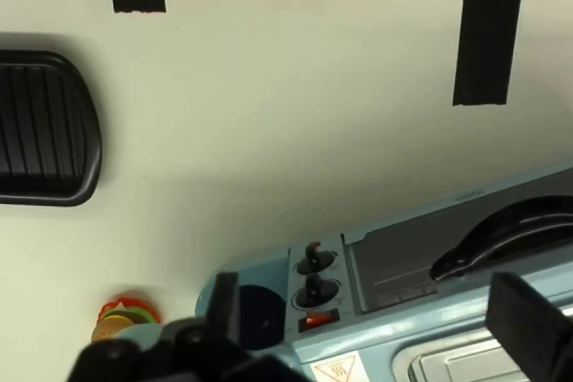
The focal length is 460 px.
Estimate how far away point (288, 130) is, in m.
0.466
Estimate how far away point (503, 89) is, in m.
0.440
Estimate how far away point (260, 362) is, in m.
0.097
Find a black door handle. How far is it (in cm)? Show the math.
Position in the image: (544, 221)
Opposite edges: (526, 199), (540, 249)
Size in pixels = √((540 − 526)² + (249 − 199)²) = 52 px
Actual size ≈ 3.5 cm
Distance from the camera = focal length × actual size ÷ size in pixels = 460 × 3.5 ÷ 52 = 31.0 cm
